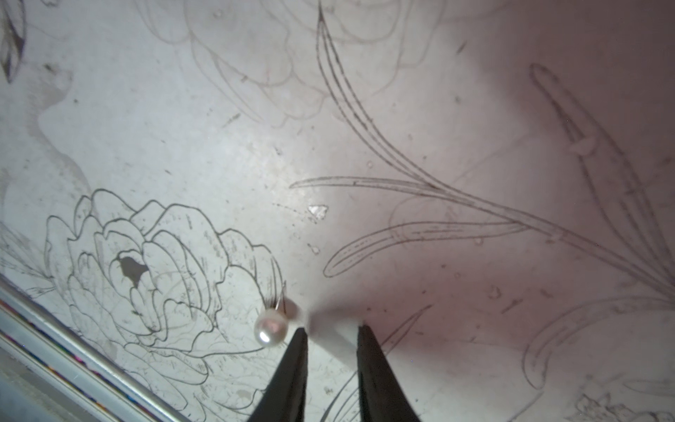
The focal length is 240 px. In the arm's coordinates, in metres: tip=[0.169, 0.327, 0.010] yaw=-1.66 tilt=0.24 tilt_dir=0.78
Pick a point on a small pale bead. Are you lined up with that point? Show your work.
Small pale bead: pixel (270, 328)
Going straight down, the gripper lands at: (335, 333)
Gap right in the image ≈ -0.024 m
Gap up in the image ≈ 0.004 m
Image right, in the arm's axes = (cos(yaw), sin(yaw)) = (cos(-1.66), sin(-1.66)) = (-0.089, -0.996)
Image up, in the arm's axes = (-sin(yaw), cos(yaw)) = (0.996, -0.089)
Move = gap right * image right + gap up * image up = -0.024 * (-0.089, -0.996) + 0.004 * (0.996, -0.089) = (0.006, 0.024) m
Goal = tip + move = (0.169, 0.327) + (0.006, 0.024) = (0.175, 0.351) m
Distance to move = sqrt(0.006^2 + 0.024^2) = 0.025 m
Lined up (within 0.02 m)? 0.025 >= 0.02, so no
